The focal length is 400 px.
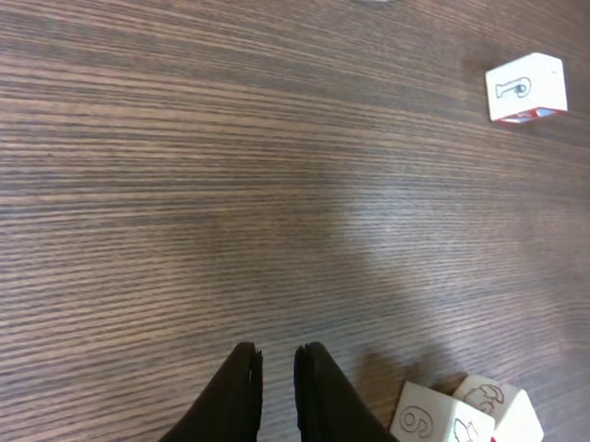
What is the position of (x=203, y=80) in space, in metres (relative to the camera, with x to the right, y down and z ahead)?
(-0.035, -0.053, 0.149)

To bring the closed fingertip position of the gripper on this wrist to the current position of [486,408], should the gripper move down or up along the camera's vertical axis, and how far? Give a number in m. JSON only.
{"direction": "down", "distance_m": 0.053}

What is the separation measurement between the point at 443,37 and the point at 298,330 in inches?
7.12

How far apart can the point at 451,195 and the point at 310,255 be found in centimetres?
9.8

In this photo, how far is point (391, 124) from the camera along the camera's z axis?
19.9 cm

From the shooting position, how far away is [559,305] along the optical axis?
27.0 centimetres

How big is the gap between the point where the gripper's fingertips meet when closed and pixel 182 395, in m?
0.06

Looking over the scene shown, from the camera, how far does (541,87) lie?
219mm

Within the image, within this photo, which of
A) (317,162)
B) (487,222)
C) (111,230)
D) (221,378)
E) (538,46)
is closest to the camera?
(221,378)

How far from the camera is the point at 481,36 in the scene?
9.66 inches

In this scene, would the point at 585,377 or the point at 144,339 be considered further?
the point at 585,377

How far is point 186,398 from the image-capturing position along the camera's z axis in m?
0.14

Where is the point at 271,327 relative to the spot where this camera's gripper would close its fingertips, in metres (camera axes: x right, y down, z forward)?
(-0.006, 0.008, 0.061)

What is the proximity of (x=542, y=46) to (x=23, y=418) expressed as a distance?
0.35 metres

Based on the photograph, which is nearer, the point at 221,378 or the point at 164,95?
the point at 221,378

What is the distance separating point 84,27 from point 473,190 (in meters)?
0.20

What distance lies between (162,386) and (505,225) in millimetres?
212

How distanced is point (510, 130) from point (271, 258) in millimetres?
188

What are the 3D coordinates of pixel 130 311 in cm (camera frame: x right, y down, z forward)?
(-5.4, 3.0, 13.0)

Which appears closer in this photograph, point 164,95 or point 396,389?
point 164,95

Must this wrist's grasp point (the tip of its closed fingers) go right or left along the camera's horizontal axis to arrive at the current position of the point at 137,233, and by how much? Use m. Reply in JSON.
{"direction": "left", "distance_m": 0.050}

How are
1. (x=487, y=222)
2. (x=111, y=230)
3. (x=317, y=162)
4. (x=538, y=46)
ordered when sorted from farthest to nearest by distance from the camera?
(x=538, y=46)
(x=487, y=222)
(x=317, y=162)
(x=111, y=230)

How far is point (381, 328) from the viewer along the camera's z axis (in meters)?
0.19

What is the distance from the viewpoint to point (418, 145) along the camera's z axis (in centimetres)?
20.8

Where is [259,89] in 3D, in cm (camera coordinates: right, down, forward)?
(-1.4, -5.4, 16.2)

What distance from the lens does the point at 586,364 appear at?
0.28 m

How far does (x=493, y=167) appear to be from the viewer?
0.792ft
